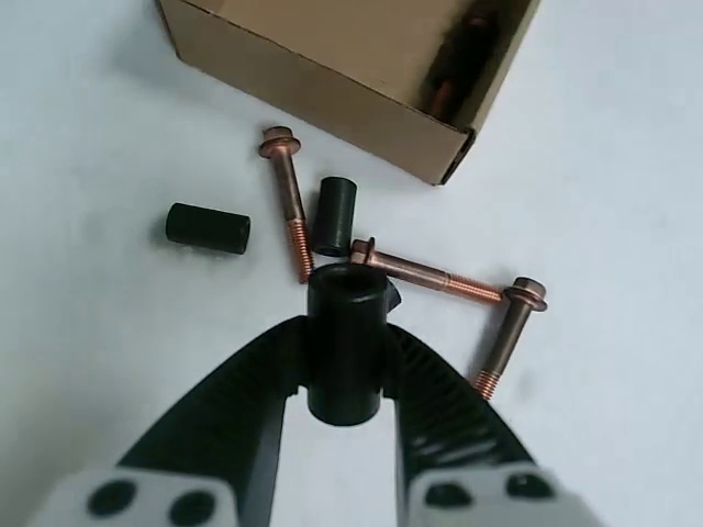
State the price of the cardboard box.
The photo can't show what the cardboard box cost.
Need to know if the black sleeve at <346, 318> is further from the camera than the surface at <667, 344>. True or false?
False.
How far off is the surface at <586, 234> from whoever took this picture?
0.244 meters.
Please report the distance between the lens and the surface at <194, 427>.
0.091 meters.
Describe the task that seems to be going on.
Picking up a dark cylinder with a gripper
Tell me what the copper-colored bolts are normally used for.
Bolts are normally used to fasten parts together.
